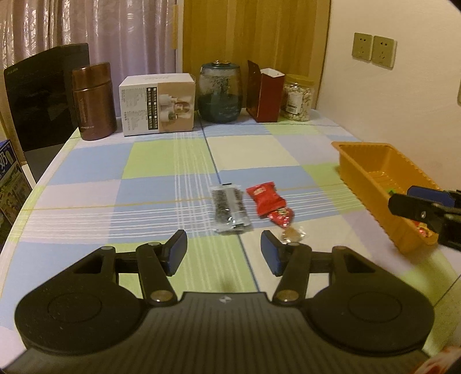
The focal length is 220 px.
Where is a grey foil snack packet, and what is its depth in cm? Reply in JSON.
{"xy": [229, 209], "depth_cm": 29.5}
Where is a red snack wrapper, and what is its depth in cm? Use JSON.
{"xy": [266, 198], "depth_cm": 31.2}
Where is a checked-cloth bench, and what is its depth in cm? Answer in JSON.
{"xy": [161, 164], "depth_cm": 41.1}
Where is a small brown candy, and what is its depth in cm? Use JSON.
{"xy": [292, 236], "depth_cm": 26.8}
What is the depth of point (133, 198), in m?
0.33
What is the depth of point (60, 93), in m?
0.56
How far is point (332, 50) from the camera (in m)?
0.59
